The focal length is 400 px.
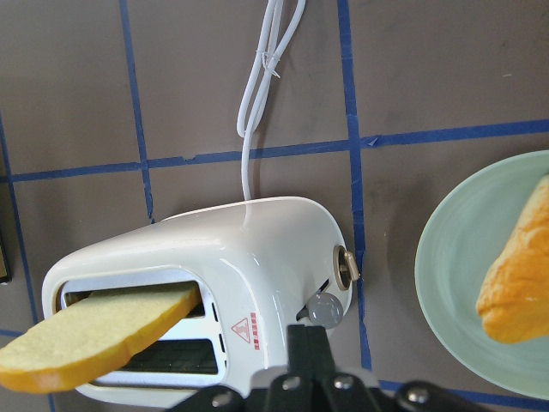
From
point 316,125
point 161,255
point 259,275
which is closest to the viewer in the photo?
point 259,275

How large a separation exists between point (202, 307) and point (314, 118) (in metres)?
0.203

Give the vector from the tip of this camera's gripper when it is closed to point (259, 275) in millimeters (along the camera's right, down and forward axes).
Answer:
(-23, -15, 86)

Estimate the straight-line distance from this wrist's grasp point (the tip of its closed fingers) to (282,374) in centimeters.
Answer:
4.2

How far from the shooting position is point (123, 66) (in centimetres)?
44.9

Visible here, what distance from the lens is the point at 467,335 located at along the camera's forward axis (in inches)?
13.65

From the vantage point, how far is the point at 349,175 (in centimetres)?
37.3

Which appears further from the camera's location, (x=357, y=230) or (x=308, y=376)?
(x=357, y=230)

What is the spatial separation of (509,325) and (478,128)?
0.522 feet

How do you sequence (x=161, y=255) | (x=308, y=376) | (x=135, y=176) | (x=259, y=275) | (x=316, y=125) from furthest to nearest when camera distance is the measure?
(x=135, y=176)
(x=316, y=125)
(x=161, y=255)
(x=259, y=275)
(x=308, y=376)

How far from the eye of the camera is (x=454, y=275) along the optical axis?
0.347 m

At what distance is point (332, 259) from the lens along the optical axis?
1.080 feet

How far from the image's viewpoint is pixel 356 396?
0.106 metres

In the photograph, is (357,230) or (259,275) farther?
(357,230)

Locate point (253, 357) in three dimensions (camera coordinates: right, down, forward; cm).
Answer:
(-1.6, 9.8, 25.1)

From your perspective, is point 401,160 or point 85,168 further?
point 85,168

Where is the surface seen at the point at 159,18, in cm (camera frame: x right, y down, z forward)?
(-12.8, -19.7, 42.2)

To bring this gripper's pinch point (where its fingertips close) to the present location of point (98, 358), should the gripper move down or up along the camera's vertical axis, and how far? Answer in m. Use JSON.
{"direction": "down", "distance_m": 0.026}

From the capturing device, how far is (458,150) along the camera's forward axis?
33.5 centimetres

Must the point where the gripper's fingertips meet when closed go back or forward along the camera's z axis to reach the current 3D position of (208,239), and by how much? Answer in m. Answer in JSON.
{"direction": "forward", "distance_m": 0.104}

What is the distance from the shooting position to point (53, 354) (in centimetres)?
23.0

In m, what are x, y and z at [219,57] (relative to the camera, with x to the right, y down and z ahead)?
(-0.061, -0.149, 0.404)

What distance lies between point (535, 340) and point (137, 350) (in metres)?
0.313

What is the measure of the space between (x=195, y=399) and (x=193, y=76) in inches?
14.59

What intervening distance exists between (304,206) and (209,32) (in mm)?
205

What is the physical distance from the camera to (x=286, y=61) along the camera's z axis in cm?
37.8

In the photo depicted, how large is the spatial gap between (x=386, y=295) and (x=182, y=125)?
0.276m
